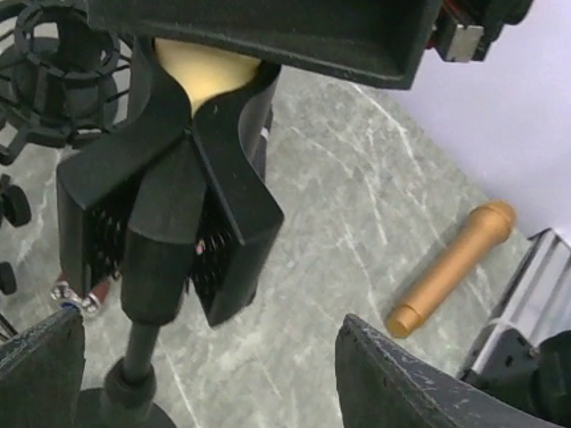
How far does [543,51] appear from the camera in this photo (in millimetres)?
659

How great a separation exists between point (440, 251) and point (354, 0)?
1.773 ft

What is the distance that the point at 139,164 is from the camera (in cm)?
13.1

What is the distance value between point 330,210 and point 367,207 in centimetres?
5.1

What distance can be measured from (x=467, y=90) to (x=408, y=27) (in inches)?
24.89

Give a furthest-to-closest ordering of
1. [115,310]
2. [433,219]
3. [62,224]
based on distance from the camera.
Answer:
[433,219], [115,310], [62,224]

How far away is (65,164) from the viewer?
0.413ft

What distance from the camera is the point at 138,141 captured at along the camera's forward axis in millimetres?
136

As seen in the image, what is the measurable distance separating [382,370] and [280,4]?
0.285 ft

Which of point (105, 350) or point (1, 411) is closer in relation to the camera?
point (1, 411)

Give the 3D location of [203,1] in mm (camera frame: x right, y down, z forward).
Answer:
(-20, -50, 136)

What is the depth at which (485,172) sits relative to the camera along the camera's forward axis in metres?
0.771

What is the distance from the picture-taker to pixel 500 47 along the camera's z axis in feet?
2.239

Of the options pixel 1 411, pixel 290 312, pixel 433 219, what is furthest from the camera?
pixel 433 219

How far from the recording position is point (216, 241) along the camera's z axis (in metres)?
0.136

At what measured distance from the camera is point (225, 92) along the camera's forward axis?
0.154 m

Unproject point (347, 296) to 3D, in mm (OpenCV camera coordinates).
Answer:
(59, 80, 554)

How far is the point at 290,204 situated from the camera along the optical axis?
1.885 feet

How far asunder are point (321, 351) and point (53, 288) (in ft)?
0.782

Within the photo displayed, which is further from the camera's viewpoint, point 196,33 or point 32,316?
point 32,316

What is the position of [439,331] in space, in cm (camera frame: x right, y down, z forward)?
(15.5, 12.0, 58.9)

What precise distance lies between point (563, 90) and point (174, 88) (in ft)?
2.048

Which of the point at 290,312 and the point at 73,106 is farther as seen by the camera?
the point at 290,312
